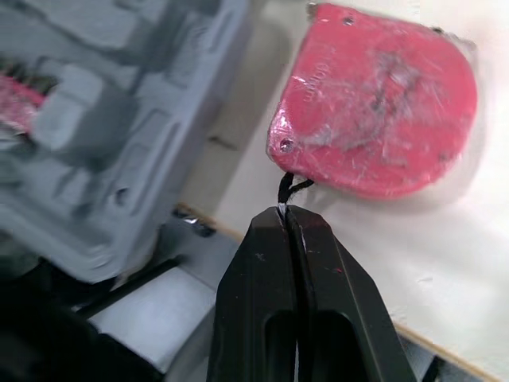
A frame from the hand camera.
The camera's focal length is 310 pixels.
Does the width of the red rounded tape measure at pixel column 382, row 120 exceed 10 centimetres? No.
